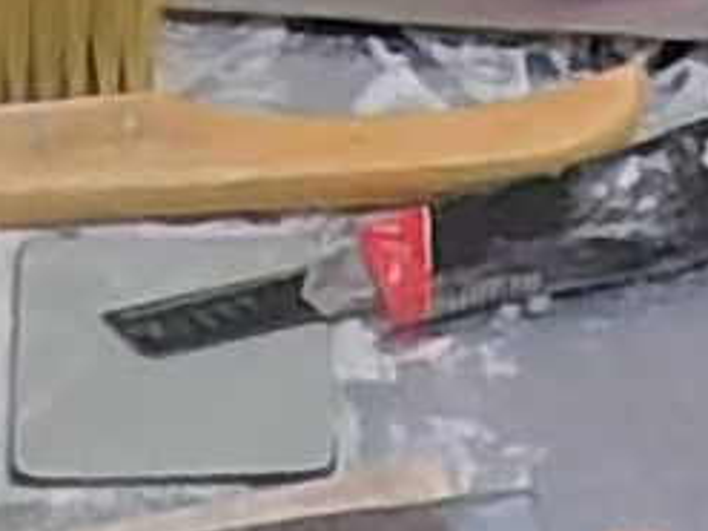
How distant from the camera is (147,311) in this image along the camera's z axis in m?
0.518

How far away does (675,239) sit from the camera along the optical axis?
1.764 feet

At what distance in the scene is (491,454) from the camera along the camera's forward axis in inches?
20.04

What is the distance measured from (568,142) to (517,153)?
0.015 metres

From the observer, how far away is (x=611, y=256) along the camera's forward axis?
0.532m

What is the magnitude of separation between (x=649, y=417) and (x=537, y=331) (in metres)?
0.039

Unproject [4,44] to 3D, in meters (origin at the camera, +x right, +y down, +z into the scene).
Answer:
(-0.102, -0.065, 0.557)

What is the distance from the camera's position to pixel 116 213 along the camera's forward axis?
0.535 m

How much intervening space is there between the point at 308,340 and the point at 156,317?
0.137ft

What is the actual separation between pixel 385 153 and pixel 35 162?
0.099 m

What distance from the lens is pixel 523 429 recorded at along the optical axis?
514 millimetres

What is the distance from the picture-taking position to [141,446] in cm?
49.9

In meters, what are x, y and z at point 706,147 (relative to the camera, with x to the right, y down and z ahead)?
(0.099, -0.033, 0.544)

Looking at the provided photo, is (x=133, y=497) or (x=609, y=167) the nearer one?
(x=133, y=497)

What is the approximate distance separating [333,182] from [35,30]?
0.328ft

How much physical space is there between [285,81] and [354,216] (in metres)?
0.058

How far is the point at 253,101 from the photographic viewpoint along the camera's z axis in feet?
1.892

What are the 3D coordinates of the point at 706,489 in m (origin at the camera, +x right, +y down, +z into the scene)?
(0.092, 0.059, 0.508)

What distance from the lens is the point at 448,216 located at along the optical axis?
20.94 inches
